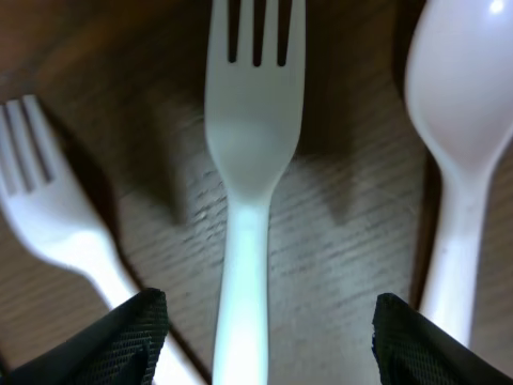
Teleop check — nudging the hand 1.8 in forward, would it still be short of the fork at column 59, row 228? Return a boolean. False
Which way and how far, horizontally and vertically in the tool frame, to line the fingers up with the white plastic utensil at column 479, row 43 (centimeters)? right: 5.2, up: 6.9
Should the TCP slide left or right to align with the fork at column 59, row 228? left
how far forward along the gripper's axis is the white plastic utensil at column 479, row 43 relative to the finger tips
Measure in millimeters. 21
